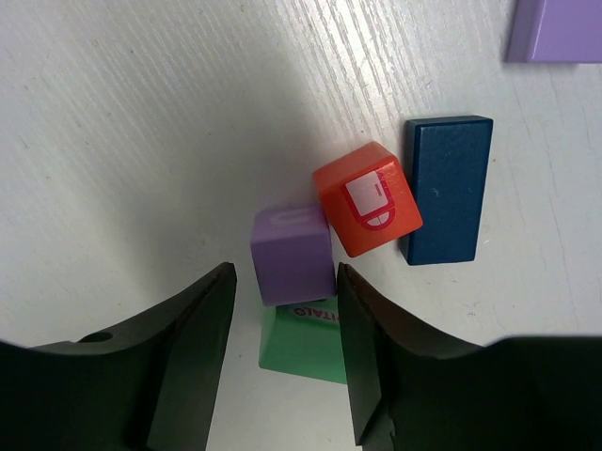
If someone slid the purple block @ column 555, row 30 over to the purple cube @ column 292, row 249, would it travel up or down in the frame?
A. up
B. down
B

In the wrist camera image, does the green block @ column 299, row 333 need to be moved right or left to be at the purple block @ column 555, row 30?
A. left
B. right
B

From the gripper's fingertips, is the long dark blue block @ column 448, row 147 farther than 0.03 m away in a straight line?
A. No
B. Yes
B

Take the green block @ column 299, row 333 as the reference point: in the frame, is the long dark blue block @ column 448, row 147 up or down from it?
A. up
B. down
A

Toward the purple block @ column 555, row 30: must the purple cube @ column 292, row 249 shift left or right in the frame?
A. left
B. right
B

